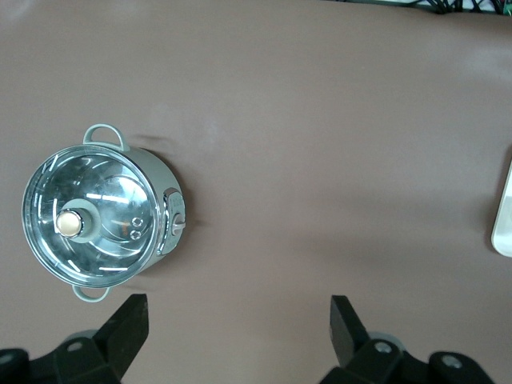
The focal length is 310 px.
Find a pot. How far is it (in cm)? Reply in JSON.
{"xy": [113, 228], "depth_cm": 56.2}
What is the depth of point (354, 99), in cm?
58.8
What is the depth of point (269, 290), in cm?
63.6
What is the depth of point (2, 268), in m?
0.682
